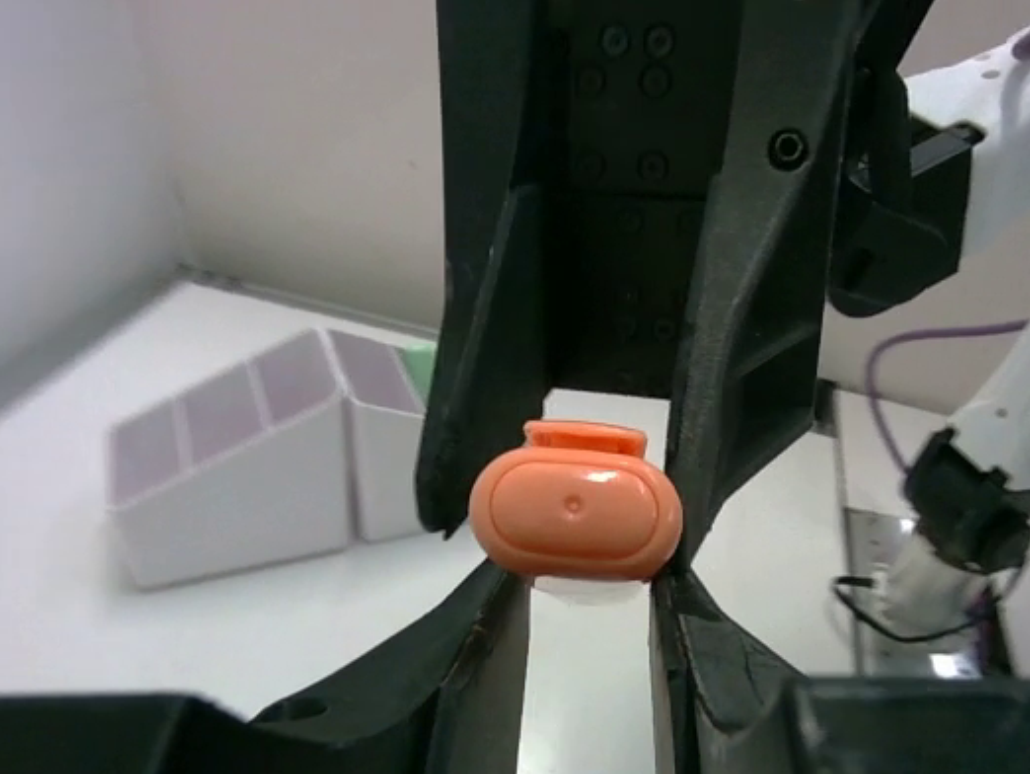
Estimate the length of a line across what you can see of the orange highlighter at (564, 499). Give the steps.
Real size: about 2.9 cm
Edge pixels: (472, 494), (679, 506)
Size in pixels = sqrt((679 - 472)^2 + (506 - 494)^2) = 207 px
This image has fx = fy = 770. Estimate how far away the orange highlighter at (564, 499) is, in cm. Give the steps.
Depth = focal length * real size / size in pixels = 770 * 2.9 / 207 = 10.8 cm
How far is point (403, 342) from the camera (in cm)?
77.9
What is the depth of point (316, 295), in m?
0.88
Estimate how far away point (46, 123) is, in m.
0.66
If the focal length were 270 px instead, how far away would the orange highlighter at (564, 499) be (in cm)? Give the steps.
Depth = focal length * real size / size in pixels = 270 * 2.9 / 207 = 3.8 cm
